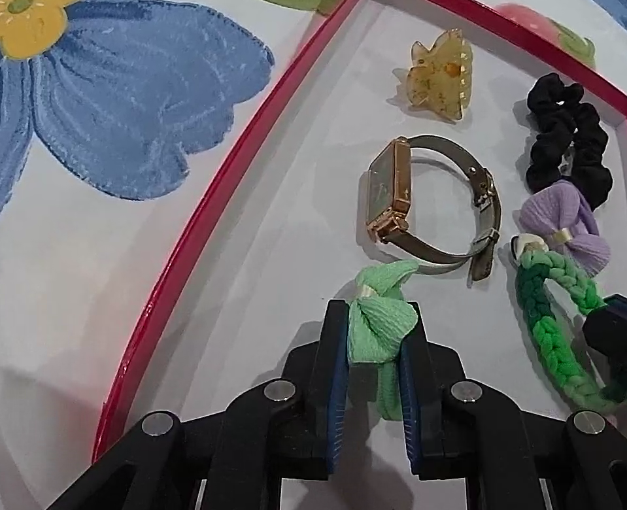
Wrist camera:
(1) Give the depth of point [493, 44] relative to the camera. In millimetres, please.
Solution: About 215 mm from the camera.
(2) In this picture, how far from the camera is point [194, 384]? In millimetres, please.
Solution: Estimated at 121 mm.
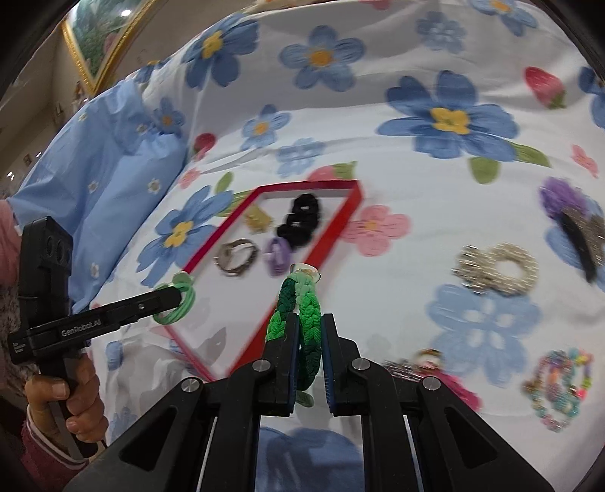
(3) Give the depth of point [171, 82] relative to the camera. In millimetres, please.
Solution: About 467 mm from the camera.
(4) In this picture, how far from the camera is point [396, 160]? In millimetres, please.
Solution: Estimated at 313 mm.
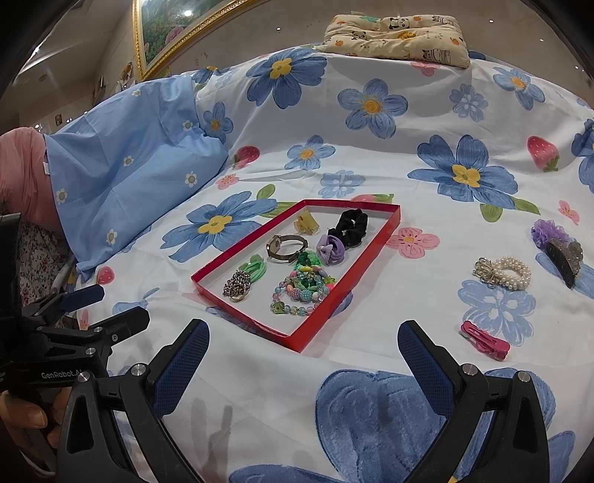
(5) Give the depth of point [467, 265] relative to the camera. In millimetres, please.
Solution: About 239 mm from the camera.
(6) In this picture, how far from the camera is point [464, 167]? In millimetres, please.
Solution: Estimated at 419 mm.
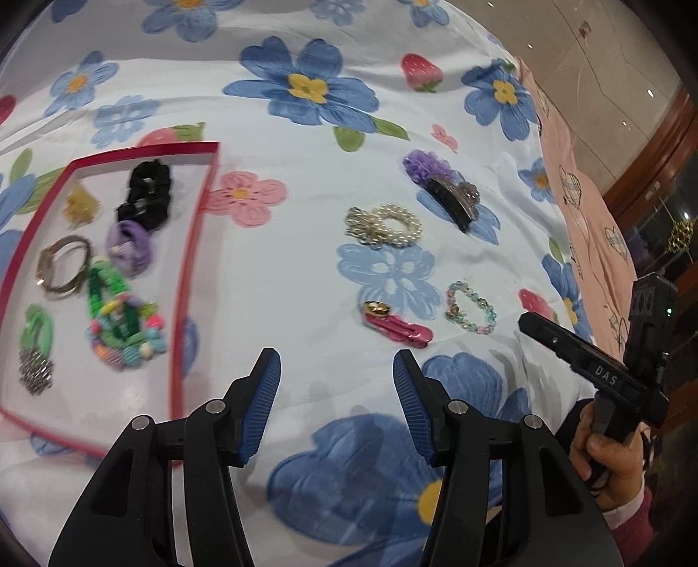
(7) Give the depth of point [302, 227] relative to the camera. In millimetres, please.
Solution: About 243 mm from the camera.
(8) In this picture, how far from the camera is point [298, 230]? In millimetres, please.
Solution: Estimated at 239 mm.
